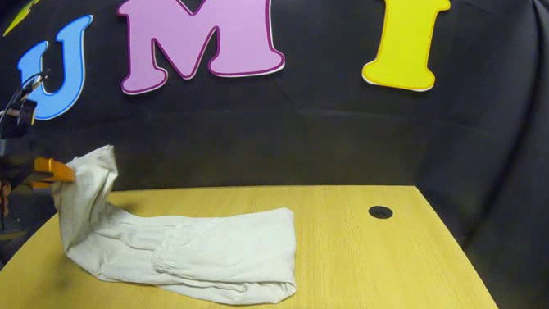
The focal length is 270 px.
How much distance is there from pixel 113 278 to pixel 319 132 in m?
0.560

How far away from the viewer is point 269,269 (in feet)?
1.215

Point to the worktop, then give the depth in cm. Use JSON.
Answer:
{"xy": [341, 284], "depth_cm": 35.6}

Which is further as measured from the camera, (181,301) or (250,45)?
(250,45)

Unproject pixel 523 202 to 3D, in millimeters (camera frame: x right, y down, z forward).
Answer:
(641, 87, 445)

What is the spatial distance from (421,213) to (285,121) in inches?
15.71

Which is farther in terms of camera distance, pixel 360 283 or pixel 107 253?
pixel 107 253

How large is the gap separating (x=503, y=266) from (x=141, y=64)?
1.103 metres

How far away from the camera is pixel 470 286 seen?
30.2 cm

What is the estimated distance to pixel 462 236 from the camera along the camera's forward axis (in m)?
0.634

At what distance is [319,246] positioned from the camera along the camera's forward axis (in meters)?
0.455

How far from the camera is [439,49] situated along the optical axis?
0.449 metres

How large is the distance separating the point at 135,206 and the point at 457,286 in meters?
0.786

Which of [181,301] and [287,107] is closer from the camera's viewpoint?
[181,301]

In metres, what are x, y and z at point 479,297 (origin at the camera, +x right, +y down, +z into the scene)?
(0.343, 0.249, 0.272)

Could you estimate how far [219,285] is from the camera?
36.2 cm

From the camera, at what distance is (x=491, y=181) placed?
553 millimetres

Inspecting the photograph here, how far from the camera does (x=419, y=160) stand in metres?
0.608
